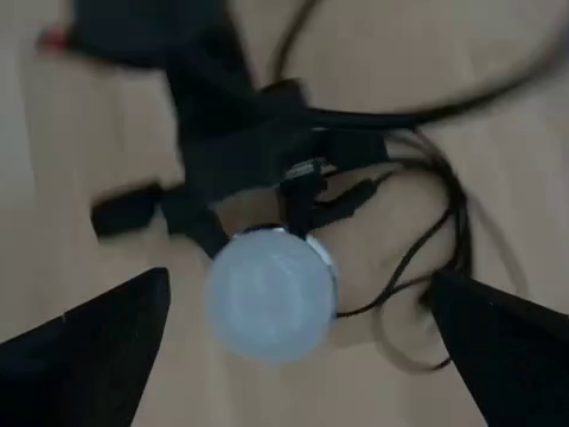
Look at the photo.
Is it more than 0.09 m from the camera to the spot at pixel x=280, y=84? Yes.
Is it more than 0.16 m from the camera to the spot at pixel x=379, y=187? Yes.
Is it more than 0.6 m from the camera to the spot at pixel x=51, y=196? No.
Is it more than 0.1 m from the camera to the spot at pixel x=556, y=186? Yes.
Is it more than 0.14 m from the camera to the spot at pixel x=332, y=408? Yes.
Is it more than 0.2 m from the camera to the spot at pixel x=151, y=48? No.
